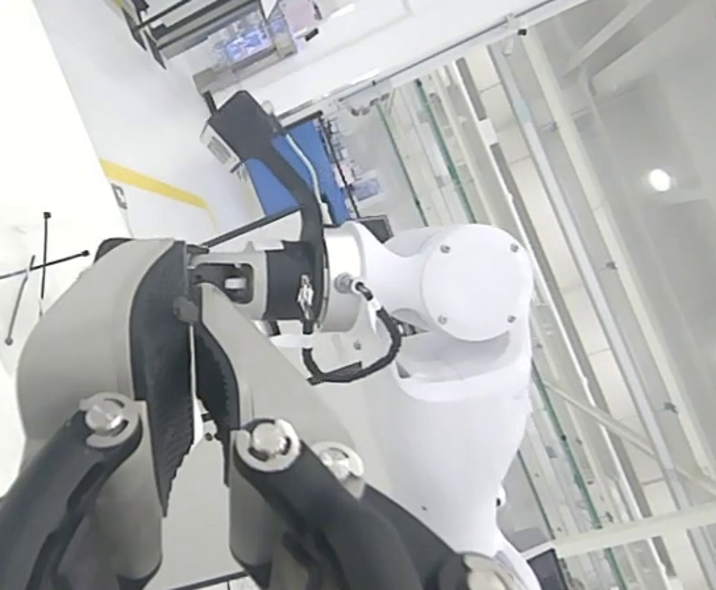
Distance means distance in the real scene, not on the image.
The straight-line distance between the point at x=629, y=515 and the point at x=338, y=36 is 3.85 m.
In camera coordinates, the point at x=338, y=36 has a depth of 3.04 m.
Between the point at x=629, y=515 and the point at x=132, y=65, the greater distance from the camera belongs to the point at x=629, y=515.
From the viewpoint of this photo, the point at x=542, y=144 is 4.37 m away.
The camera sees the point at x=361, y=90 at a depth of 3.31 m.
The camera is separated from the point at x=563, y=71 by 4.24 m.
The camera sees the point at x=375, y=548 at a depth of 0.08 m.
